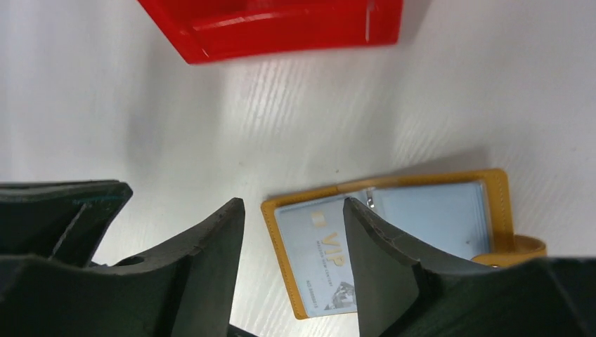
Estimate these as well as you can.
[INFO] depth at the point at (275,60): 196 mm
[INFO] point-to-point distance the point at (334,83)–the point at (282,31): 54 mm
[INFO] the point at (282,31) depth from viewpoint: 150 mm
